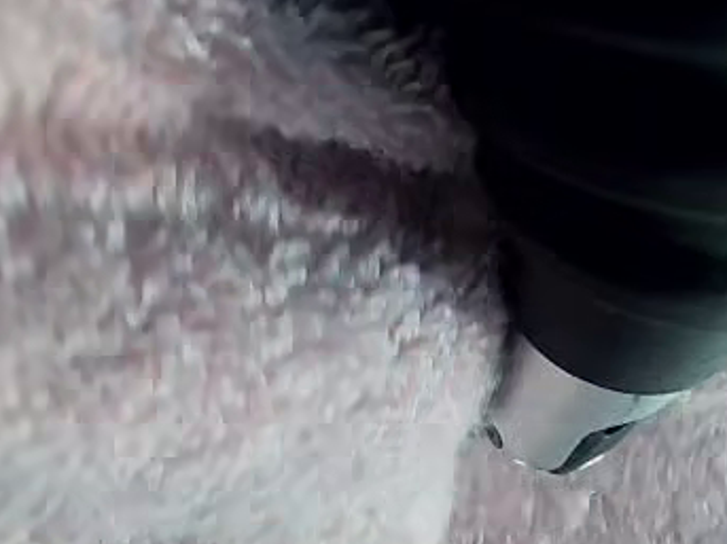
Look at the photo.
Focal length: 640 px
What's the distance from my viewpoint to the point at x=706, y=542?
0.103 metres

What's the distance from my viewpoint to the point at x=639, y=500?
0.101 metres

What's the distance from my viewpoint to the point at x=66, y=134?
0.082 metres

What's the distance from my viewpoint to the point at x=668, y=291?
0.072 metres

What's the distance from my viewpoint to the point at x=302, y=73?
0.083 metres

